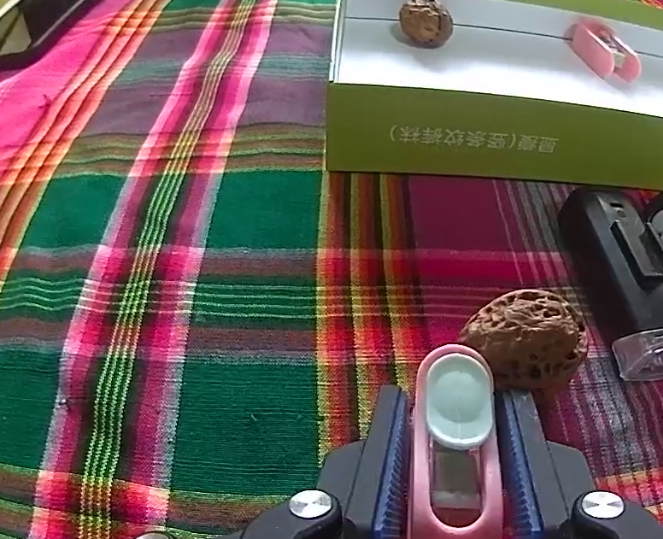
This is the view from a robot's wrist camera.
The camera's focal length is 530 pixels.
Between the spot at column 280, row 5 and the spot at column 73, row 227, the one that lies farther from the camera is the spot at column 280, row 5.
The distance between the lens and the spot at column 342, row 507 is 80mm.
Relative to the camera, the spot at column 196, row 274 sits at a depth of 160mm.
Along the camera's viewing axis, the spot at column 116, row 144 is 204mm out.
